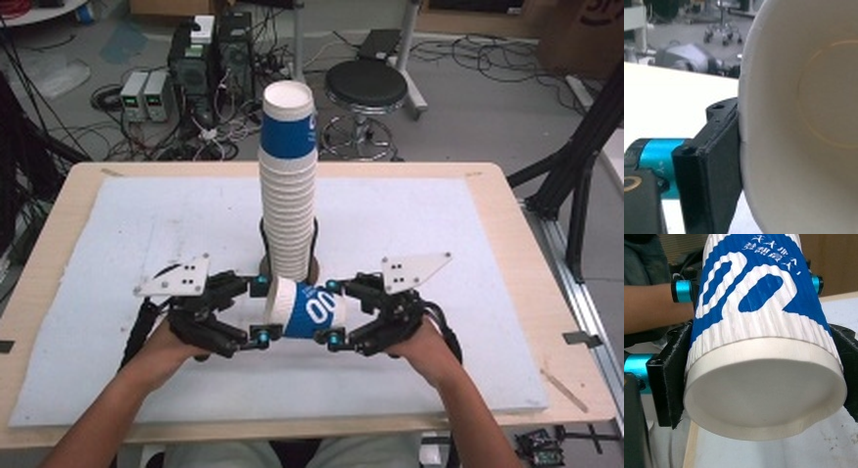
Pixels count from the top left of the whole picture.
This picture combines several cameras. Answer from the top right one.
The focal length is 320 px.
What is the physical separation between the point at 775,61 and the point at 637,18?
9.295 ft

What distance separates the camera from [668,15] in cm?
401.9

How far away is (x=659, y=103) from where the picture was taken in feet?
1.642

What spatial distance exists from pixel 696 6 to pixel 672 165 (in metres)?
4.544

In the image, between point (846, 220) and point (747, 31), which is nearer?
point (846, 220)

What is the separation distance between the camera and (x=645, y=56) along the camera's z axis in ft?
9.028

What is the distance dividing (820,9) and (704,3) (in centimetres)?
450.9

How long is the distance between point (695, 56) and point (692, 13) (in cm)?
242.1

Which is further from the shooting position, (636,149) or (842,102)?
(842,102)

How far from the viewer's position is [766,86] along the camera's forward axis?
0.342 feet

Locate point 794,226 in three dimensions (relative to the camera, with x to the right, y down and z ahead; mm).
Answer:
(17, 34, 99)

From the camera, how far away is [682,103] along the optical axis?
50.4 centimetres

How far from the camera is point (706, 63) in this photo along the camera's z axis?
2076 millimetres

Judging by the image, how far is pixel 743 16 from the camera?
463.7 cm

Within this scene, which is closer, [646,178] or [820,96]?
[646,178]

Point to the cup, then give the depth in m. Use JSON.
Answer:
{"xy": [857, 117], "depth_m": 0.149}

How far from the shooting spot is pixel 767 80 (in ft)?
0.341

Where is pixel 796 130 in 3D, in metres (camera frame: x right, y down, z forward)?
(0.026, 0.006, 0.146)
